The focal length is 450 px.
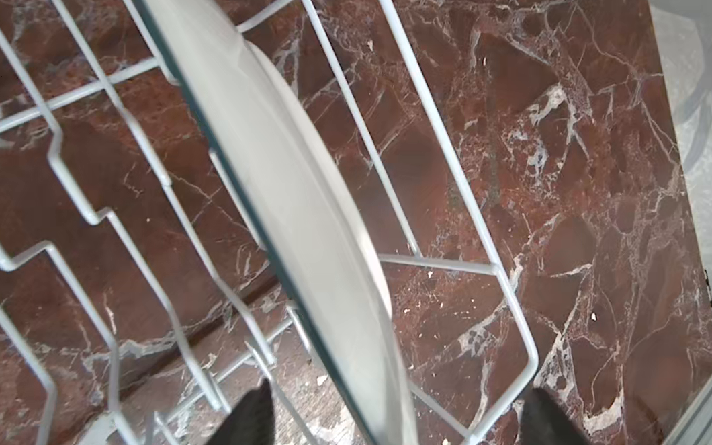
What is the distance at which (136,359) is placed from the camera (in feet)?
0.84

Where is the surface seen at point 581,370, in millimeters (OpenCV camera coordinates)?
(211, 126, 424)

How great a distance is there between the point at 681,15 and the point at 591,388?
0.40m

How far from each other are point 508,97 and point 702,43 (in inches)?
12.32

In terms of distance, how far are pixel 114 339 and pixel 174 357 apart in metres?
0.03

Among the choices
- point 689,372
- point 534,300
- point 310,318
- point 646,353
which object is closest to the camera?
point 310,318

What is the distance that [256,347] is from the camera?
0.28m

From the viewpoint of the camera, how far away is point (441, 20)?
318 millimetres

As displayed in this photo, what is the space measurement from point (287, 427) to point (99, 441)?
3.86 inches

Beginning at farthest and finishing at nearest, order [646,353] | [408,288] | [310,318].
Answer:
1. [646,353]
2. [408,288]
3. [310,318]

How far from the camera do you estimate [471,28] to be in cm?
33.1

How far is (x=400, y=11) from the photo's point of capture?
30.2 centimetres

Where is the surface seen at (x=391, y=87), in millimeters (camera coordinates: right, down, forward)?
(26, -88, 305)

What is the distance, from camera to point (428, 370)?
345mm

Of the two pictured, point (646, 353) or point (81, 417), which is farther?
point (646, 353)

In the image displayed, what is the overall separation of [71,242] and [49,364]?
0.178ft

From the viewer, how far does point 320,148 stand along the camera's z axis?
0.392 ft

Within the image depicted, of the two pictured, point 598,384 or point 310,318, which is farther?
point 598,384

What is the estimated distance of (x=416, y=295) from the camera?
333 millimetres

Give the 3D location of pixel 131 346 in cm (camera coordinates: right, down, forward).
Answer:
(-11.3, 5.7, 25.5)

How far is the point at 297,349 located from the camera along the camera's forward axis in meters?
0.30

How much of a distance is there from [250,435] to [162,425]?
0.20 m

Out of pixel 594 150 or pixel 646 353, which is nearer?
pixel 594 150
